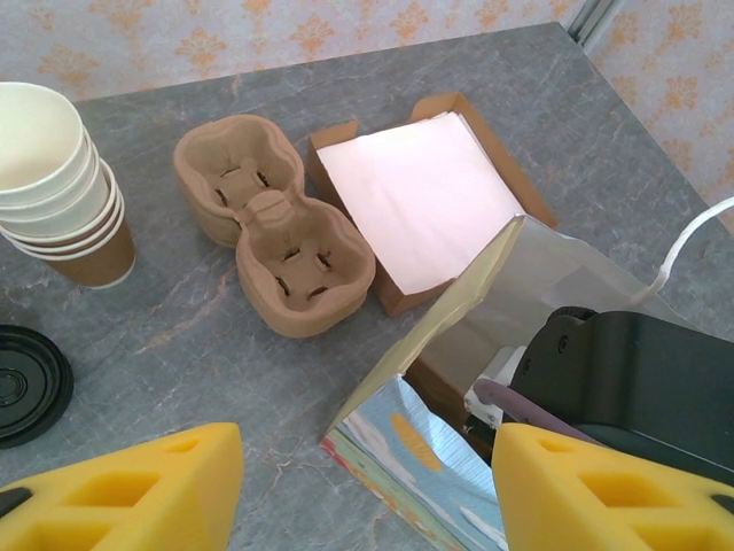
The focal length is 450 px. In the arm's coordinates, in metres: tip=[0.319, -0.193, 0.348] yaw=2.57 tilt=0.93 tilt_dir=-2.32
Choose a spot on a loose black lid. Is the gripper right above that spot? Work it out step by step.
Loose black lid: at (23, 385)
Where the gripper would land: (286, 485)
Offset right in the image ≈ -0.213 m
Offset up in the image ≈ 0.070 m
Image right, in the arm's axes = (cos(yaw), sin(yaw)) = (cos(2.57), sin(2.57)) = (-0.841, 0.541)
Image up, in the arm's axes = (-sin(yaw), cos(yaw)) = (-0.541, -0.841)
Move = offset right × image right + offset up × image up = -0.213 × (-0.841, 0.541) + 0.070 × (-0.541, -0.841) = (0.141, -0.174) m
Target = tip + move = (0.319, -0.193) + (0.141, -0.174) = (0.460, -0.367) m
Length of the move = √(0.141² + (-0.174)²) = 0.224 m
Lined up (within 0.02 m)? 0.224 ≥ 0.02, so no
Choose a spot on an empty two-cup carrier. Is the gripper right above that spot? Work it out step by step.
Empty two-cup carrier: at (275, 224)
Where the gripper would land: (286, 485)
Offset right in the image ≈ -0.028 m
Offset up in the image ≈ 0.204 m
Image right, in the arm's axes = (cos(yaw), sin(yaw)) = (cos(2.57), sin(2.57)) = (-0.841, 0.541)
Image up, in the arm's axes = (-sin(yaw), cos(yaw)) = (-0.541, -0.841)
Move = offset right × image right + offset up × image up = -0.028 × (-0.841, 0.541) + 0.204 × (-0.541, -0.841) = (-0.087, -0.187) m
Target = tip + move = (0.319, -0.193) + (-0.087, -0.187) = (0.232, -0.380) m
Length of the move = √((-0.087)² + (-0.187)²) = 0.206 m
Lined up (within 0.02 m)? 0.206 ≥ 0.02, so no
